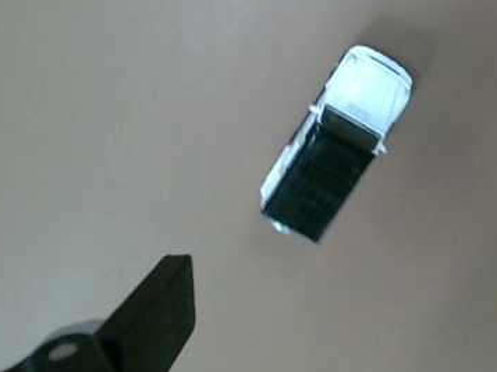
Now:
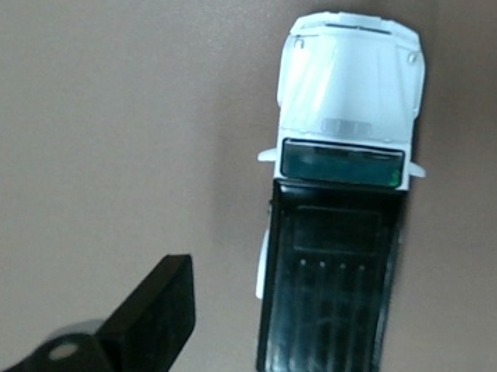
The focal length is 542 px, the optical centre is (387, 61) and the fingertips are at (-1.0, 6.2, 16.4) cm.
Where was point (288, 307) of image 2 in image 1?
[293, 186]
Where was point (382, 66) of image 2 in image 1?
[388, 89]
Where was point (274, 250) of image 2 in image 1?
[300, 153]
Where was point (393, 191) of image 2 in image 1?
[369, 152]
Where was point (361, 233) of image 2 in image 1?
[345, 165]
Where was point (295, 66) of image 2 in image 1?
[345, 71]
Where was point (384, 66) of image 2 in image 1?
[390, 90]
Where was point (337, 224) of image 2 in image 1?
[336, 156]
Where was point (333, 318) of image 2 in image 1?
[311, 201]
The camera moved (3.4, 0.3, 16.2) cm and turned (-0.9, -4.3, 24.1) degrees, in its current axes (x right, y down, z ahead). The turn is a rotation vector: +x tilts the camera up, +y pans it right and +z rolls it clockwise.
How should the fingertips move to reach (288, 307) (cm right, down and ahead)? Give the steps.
In image 1: (293, 186)
Lens distortion: small
Corrected for the turn = (293, 186) rotated by (0.9, 4.3, -24.1) degrees = (390, 195)
Disparity in y = 195 - 307 = -112 px
Pixels from centre = 195 - 61 = 134 px
Depth = (focal length * move down - pixels from centre * move ahead) / disparity = (542 * 0.3 - 134 * 16.2) / (-112) = (162.6 - 2170.8) / (-112) = -2008.2 / (-112) = 17.9 cm
Right of the camera = (x - centre x) * depth / focal length = (288 - 387) * 17.9 / 542 = -3.3 cm
Down from the camera = (y - centre y) * depth / focal length = (307 - 61) * 17.9 / 542 = 8.1 cm
Offset = (right, down, depth) - fingertips = (-3.3, 8.1, 17.9) - (-1.0, 6.2, 16.4) = (-2.3, 1.9, 1.5) cm
Between the fingers? no
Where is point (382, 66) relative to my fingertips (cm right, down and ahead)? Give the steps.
In image 1: (388, 89)
Lens distortion: small
Corrected for the turn = (388, 89) rotated by (0.9, 4.3, -24.1) degrees = (437, 69)
Disparity in x = 437 - 382 = 55 px
Pixels from centre = 437 - 387 = 50 px
Depth = (focal length * move right - pixels from centre * move ahead) / disparity = (542 * 3.4 - 50 * 16.2) / 55 = (1842.8 - 810) / 55 = 1032.8 / 55 = 18.8 cm
Right of the camera = (x - centre x) * depth / focal length = (382 - 387) * 18.8 / 542 = -0.2 cm
Down from the camera = (y - centre y) * depth / focal length = (66 - 61) * 18.8 / 542 = 0.2 cm
Offset = (right, down, depth) - fingertips = (-0.2, 0.2, 18.8) - (-1.0, 6.2, 16.4) = (0.8, -6.0, 2.4) cm
Between the fingers? no
